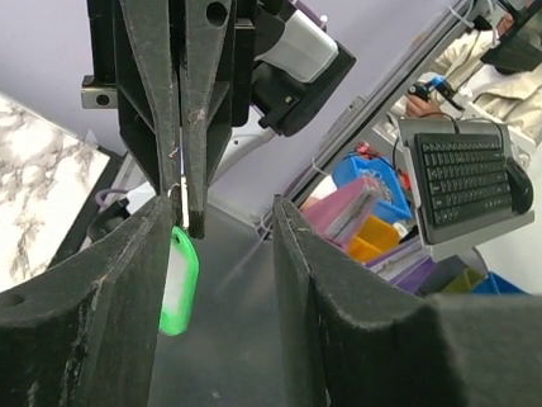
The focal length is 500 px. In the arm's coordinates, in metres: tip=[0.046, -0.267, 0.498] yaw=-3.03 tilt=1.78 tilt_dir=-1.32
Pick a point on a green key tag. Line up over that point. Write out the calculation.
Green key tag: pixel (182, 261)
Spot straight below the gripper: (193, 244)
Offset right in the picture: about -0.003 m
Offset up in the picture: about -0.009 m
Picture right, in the arm's axes = (cos(yaw), sin(yaw)) = (cos(-3.03), sin(-3.03)) = (-0.994, -0.111)
Picture up, in the arm's axes = (-sin(yaw), cos(yaw)) = (0.111, -0.994)
Move = offset right * picture right + offset up * picture up = -0.003 * (-0.994, -0.111) + (-0.009) * (0.111, -0.994) = (0.002, 0.009) m
Goal = tip + move = (0.046, -0.267) + (0.002, 0.009) = (0.048, -0.258) m
Length of the move = sqrt(0.002^2 + 0.009^2) = 0.009 m
Already lined up (within 0.02 m)? 0.009 < 0.02, so yes
